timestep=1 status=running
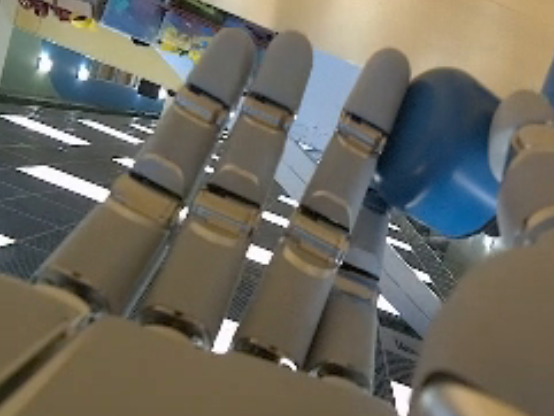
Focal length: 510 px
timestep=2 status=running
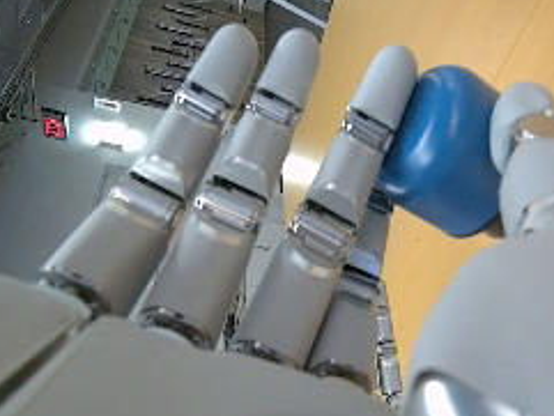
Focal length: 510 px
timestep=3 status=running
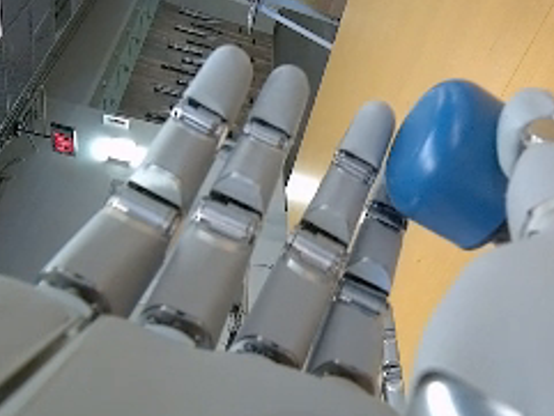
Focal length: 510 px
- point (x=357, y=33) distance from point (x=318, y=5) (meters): 3.54
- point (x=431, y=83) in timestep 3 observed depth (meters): 0.83
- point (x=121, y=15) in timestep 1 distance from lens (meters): 5.19
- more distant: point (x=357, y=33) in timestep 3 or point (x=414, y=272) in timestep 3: point (x=357, y=33) in timestep 3
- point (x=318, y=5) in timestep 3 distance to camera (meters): 4.63
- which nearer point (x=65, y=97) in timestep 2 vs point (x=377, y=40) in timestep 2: point (x=377, y=40) in timestep 2
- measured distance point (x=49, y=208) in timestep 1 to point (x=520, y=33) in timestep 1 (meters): 5.38
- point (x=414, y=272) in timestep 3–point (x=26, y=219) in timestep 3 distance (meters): 5.49
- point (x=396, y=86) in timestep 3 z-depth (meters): 0.99
